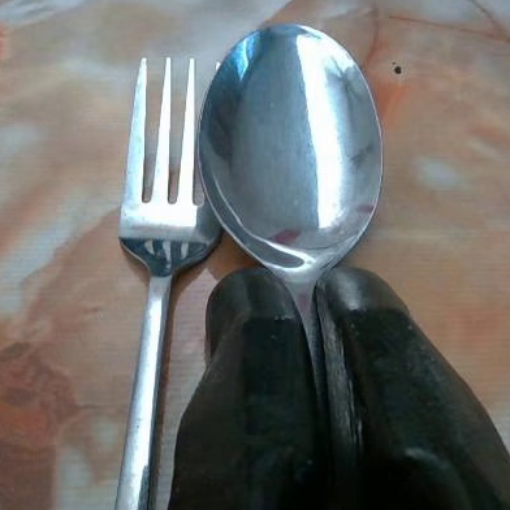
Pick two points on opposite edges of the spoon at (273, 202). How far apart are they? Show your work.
Physical size: about 3.8 cm
Endpoints: (205, 185), (366, 226)
Apparent size = sqrt((366 - 205)^2 + (226 - 185)^2) = 166 px
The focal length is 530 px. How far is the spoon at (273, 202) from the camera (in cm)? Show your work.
Depth = focal length * physical size / apparent size = 530 * 3.8 / 166 = 12.1 cm
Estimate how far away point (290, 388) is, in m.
0.064
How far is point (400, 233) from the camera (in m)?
0.119
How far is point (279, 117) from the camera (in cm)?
12.2
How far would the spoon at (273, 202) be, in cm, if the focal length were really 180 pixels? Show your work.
Depth = focal length * physical size / apparent size = 180 * 3.8 / 166 = 4.1 cm
